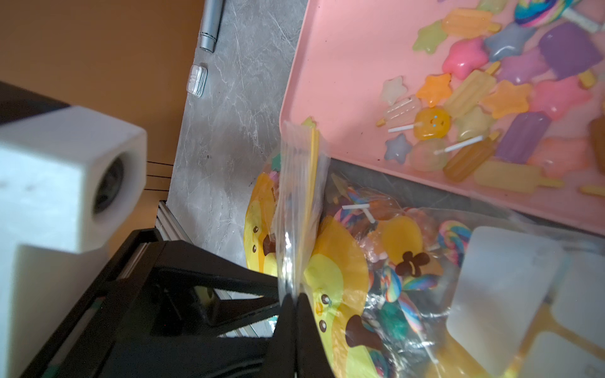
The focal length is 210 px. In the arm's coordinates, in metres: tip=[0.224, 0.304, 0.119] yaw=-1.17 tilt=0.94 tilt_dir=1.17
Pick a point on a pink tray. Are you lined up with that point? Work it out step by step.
Pink tray: at (358, 36)
Going straight down, the gripper lands at: (367, 277)
Offset right in the image ≈ -0.013 m
Offset up in the image ≈ 0.199 m
Image right, in the arm's axes = (cos(yaw), sin(yaw)) = (cos(-1.17), sin(-1.17)) = (0.390, -0.921)
Image up, in the arm's axes = (-sin(yaw), cos(yaw)) = (0.921, 0.390)
Move = offset right × image right + offset up × image up = -0.013 × (0.390, -0.921) + 0.199 × (0.921, 0.390) = (0.178, 0.090) m
New position = tip + move = (0.224, 0.304) + (0.178, 0.090) = (0.402, 0.394) m
Distance to move = √(0.178² + 0.090²) = 0.199 m
Lined up (within 0.02 m)? 0.199 ≥ 0.02, so no
